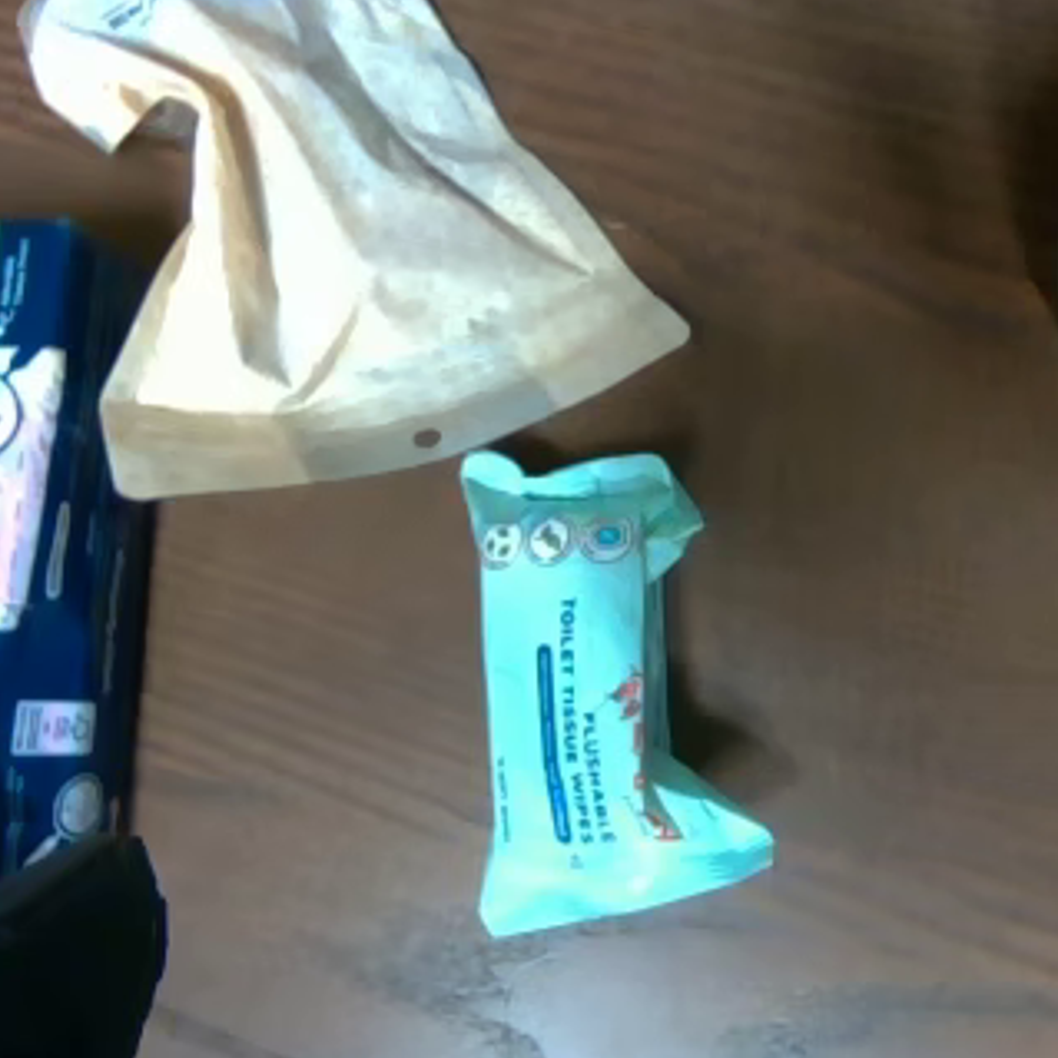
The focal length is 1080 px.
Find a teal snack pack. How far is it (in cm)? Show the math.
Location: (621, 837)
Opposite edges: (607, 459), (628, 910)
Size in pixels = √((628 - 607)² + (910 - 459)²) = 451 px
Real size ≈ 11.6 cm
Distance = focal length × real size / size in pixels = 1080 × 11.6 / 451 = 27.8 cm
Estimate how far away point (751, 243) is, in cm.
33.3
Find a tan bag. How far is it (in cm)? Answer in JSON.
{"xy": [399, 303], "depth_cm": 30.3}
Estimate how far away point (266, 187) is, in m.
0.295
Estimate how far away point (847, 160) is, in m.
0.336
